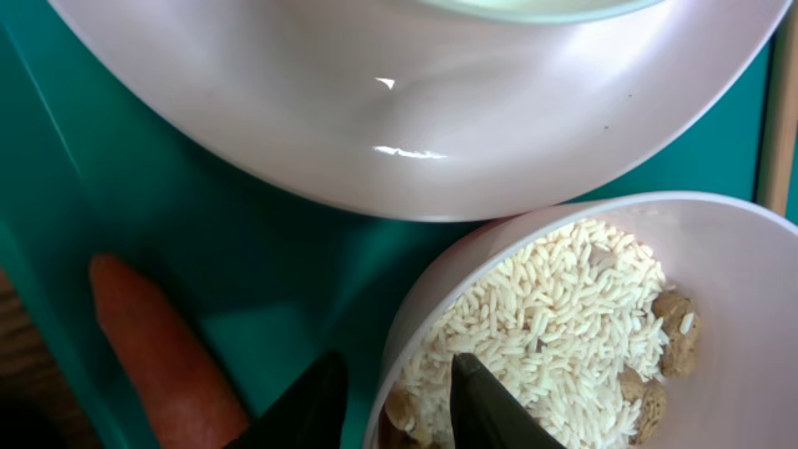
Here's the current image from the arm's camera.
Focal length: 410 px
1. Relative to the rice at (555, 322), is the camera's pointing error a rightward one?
no
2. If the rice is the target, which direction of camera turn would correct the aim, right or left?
right
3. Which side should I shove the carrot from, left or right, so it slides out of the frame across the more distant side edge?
left
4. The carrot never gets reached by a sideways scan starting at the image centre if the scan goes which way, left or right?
right
